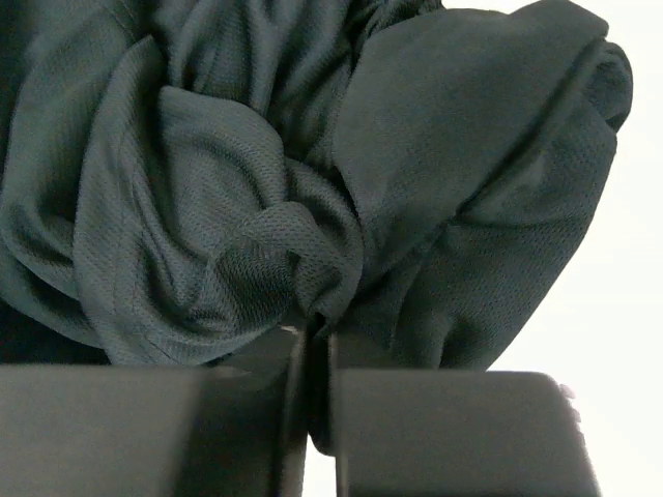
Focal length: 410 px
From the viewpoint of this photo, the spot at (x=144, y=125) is 14.4 centimetres away.
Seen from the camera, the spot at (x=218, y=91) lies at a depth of 15.3 centimetres.
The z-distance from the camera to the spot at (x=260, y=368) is 7.9 centimetres.
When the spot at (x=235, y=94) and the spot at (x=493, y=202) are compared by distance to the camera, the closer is the spot at (x=493, y=202).
